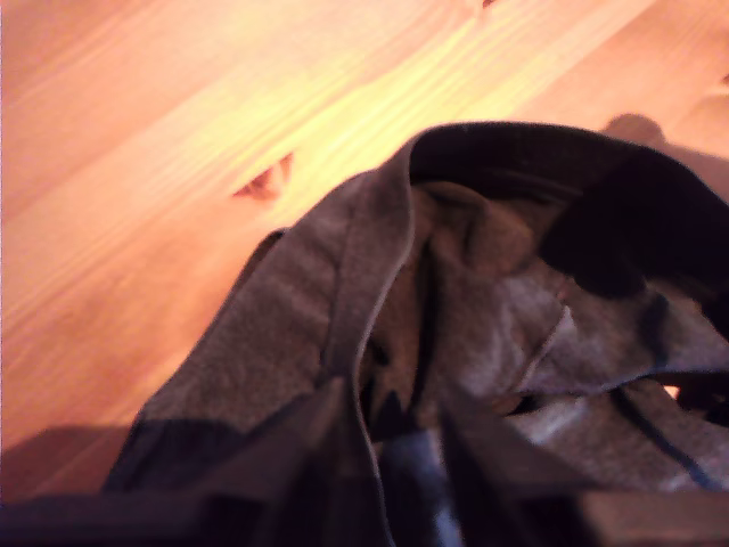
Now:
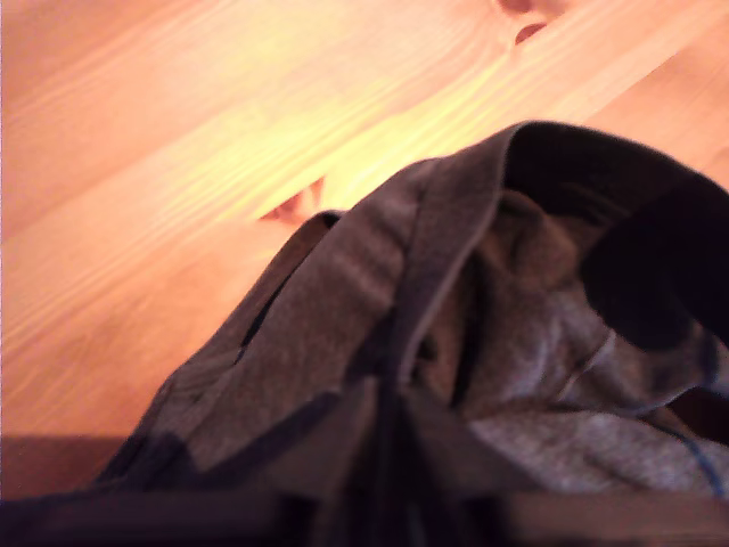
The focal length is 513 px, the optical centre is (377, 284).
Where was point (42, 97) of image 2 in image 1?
[28, 92]
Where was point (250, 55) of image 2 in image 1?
[219, 37]
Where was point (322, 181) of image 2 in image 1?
[291, 156]
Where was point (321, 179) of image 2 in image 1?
[290, 154]
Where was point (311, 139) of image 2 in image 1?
[280, 116]
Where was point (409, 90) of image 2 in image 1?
[375, 61]
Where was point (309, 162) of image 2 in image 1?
[278, 138]
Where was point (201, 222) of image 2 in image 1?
[176, 202]
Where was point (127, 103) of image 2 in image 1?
[104, 92]
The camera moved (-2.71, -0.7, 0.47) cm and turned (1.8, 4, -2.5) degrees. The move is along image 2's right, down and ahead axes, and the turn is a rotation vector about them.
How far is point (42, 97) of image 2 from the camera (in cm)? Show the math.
In image 1: (28, 92)
Lens distortion: small
Corrected for the turn = (28, 92) rotated by (-1.8, -4, 2.5) degrees = (-13, 85)
Shift in x = -13 - 42 = -55 px
Pixels from centre = -13 - 377 = -390 px
Depth = (focal length * move right - pixels from centre * move ahead) / shift = (513 * (-2.71) - (-390) * 0.47) / (-55) = (-1390.23 - (-183.3)) / (-55) = -1206.93 / (-55) = 21.9 cm
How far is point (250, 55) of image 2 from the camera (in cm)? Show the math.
In image 1: (219, 37)
Lens distortion: small
Corrected for the turn = (219, 37) rotated by (-1.8, -4, 2.5) degrees = (192, 44)
Shift in x = 192 - 250 = -58 px
Pixels from centre = 192 - 377 = -185 px
Depth = (focal length * move right - pixels from centre * move ahead) / shift = (513 * (-2.71) - (-185) * 0.47) / (-58) = (-1390.23 - (-86.95)) / (-58) = -1303.28 / (-58) = 22.5 cm
